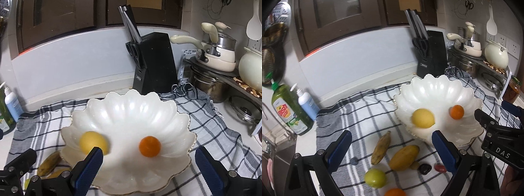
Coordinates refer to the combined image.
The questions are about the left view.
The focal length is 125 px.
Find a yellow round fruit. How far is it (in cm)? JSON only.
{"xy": [93, 142], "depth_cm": 22.5}
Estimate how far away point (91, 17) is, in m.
0.305
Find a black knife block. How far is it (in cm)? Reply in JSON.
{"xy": [153, 64], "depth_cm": 38.1}
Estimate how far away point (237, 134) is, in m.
0.288
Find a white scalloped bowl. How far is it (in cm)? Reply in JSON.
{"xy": [131, 115], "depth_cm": 35.1}
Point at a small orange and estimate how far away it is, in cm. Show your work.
Position in the image: (149, 146)
Endpoints: (139, 143), (160, 149)
Apparent size = √((160 - 139)² + (149 - 143)²) = 22 px
True size ≈ 4.6 cm
Distance from the camera = focal length · true size / apparent size = 125 · 4.6 / 22 = 26.1 cm
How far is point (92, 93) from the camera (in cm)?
45.9
